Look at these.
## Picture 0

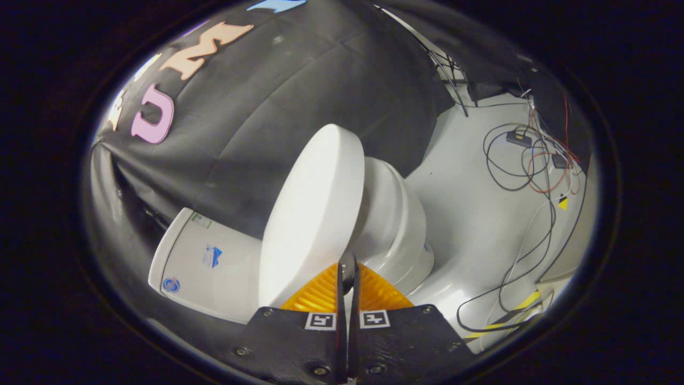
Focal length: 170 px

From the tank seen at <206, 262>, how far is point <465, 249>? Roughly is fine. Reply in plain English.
The distance from the tank seen at <206, 262> to point <465, 249> is 0.66 m.
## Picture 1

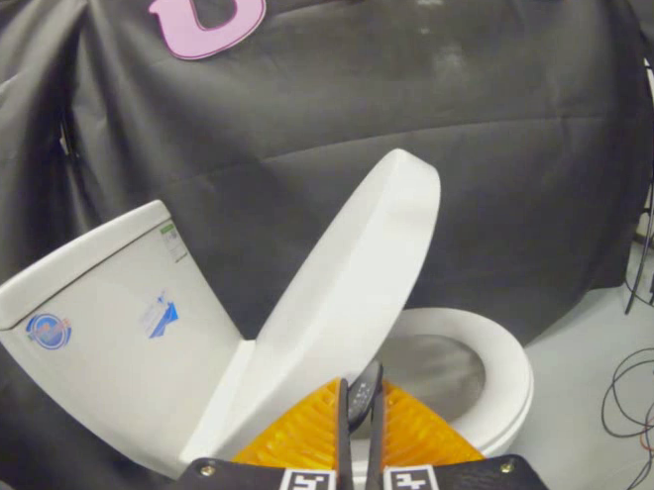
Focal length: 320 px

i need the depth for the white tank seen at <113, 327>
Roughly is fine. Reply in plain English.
The distance between the lens and the white tank seen at <113, 327> is 0.32 m.
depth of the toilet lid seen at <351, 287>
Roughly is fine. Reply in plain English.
From the lens, the toilet lid seen at <351, 287> is about 0.14 m away.
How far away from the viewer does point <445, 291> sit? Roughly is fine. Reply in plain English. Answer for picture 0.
The photo places point <445, 291> at a depth of 0.31 m.
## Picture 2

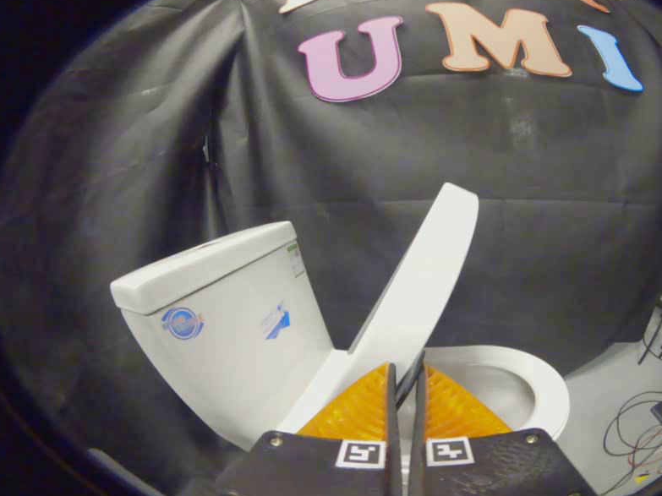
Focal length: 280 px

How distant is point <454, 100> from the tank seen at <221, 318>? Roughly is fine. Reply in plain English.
Going straight from the tank seen at <221, 318> to point <454, 100> covers 0.74 m.
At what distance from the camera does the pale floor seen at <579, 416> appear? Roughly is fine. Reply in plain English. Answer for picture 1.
The pale floor seen at <579, 416> is at a depth of 0.42 m.
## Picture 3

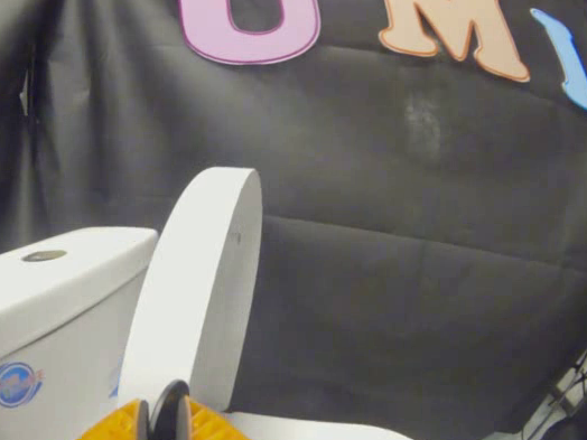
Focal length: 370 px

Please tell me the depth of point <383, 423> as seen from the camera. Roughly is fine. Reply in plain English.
In camera coordinates, point <383, 423> has a depth of 0.75 m.
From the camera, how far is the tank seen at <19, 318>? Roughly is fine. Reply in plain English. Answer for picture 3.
Seen from the camera, the tank seen at <19, 318> lies at a depth of 0.19 m.
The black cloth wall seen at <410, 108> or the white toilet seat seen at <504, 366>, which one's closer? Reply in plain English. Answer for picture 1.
Weighing the white toilet seat seen at <504, 366> against the black cloth wall seen at <410, 108> for camera distance, the nearer is the white toilet seat.
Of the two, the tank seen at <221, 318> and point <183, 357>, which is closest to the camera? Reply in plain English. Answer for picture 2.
Between point <183, 357> and the tank seen at <221, 318>, the nearer to the camera turns out to be point <183, 357>.
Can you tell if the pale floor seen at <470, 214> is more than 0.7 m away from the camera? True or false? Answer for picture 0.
False.
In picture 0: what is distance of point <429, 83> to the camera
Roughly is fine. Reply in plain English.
In camera coordinates, point <429, 83> has a depth of 0.57 m.
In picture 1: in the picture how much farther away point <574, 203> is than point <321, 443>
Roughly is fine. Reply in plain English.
Point <574, 203> is more remote from the camera than point <321, 443> by 0.52 m.
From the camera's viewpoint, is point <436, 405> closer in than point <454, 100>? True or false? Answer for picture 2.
True.
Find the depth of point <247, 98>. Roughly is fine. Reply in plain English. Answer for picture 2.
The z-distance from the camera to point <247, 98> is 0.78 m.
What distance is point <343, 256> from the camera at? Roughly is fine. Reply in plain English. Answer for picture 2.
The distance between the camera and point <343, 256> comes out to 0.84 m.
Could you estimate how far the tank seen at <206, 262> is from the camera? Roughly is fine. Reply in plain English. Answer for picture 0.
The camera sees the tank seen at <206, 262> at a depth of 0.31 m.
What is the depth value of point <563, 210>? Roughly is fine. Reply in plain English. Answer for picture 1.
Point <563, 210> has a depth from the camera of 0.62 m.
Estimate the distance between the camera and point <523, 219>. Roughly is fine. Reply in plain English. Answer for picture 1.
The camera sees point <523, 219> at a depth of 0.65 m.
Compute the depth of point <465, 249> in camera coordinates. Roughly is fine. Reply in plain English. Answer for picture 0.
The camera is separated from point <465, 249> by 0.35 m.
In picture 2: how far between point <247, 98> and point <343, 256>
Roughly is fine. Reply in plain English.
The actual distance between point <247, 98> and point <343, 256> is close to 0.70 m.
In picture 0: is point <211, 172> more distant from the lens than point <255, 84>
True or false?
True.
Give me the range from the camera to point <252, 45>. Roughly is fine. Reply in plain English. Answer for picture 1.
Point <252, 45> appears at a camera distance of 0.61 m.
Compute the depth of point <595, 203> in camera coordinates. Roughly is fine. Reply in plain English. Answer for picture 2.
Point <595, 203> appears at a camera distance of 0.45 m.
